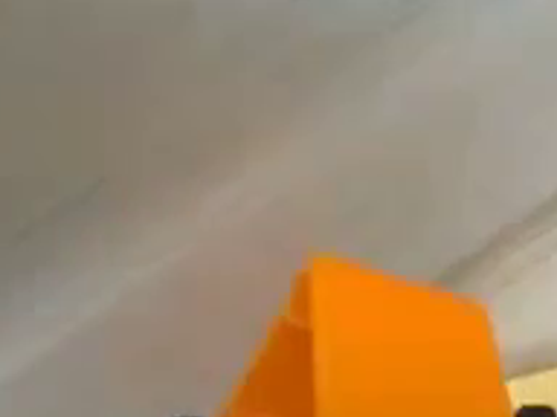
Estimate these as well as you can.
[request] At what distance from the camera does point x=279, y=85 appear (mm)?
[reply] 143 millimeters
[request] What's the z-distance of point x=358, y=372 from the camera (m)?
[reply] 0.089 meters
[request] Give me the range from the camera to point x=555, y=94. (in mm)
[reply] 154 millimeters
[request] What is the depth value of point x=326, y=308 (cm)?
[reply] 9.7 centimeters
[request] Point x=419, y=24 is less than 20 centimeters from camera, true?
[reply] yes
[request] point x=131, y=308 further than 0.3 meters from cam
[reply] no
